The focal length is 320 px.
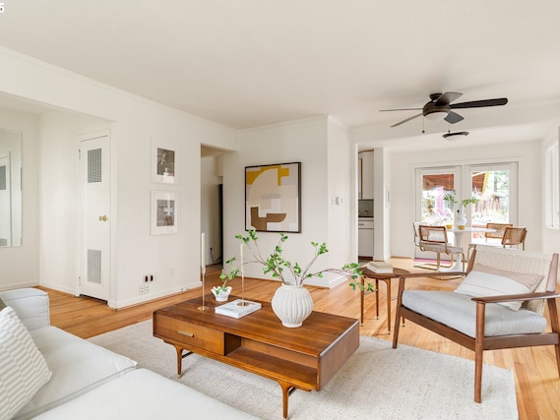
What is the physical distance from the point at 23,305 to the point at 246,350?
1.26 metres

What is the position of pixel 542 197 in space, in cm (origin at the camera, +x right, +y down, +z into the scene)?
(508, -25, 632)

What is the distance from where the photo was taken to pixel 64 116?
4.37 meters

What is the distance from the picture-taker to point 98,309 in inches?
143

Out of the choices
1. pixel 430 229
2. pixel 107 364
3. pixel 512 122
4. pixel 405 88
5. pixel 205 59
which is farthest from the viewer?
pixel 430 229

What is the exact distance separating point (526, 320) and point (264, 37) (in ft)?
8.81

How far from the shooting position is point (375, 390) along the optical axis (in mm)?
1997

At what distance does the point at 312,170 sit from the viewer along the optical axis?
15.9ft

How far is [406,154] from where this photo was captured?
7734 mm

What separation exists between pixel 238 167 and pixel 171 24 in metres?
3.25

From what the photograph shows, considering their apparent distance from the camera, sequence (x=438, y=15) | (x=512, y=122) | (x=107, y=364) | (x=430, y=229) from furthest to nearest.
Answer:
(x=430, y=229), (x=512, y=122), (x=438, y=15), (x=107, y=364)

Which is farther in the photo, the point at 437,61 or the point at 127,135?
the point at 127,135

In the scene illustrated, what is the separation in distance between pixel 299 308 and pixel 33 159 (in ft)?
16.0

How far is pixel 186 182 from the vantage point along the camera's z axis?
4528mm

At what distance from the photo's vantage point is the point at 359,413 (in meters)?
1.78

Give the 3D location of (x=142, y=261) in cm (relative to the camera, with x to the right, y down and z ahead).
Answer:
(-170, 63, 395)

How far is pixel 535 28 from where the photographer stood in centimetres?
248

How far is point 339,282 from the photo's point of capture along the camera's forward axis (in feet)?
16.4

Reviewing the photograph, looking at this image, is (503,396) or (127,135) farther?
(127,135)

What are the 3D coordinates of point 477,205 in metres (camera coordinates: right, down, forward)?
(4.35, -0.11, 7.17)

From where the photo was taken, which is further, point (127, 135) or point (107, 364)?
point (127, 135)

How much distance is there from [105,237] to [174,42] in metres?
2.42

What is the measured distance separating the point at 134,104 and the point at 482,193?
703 centimetres
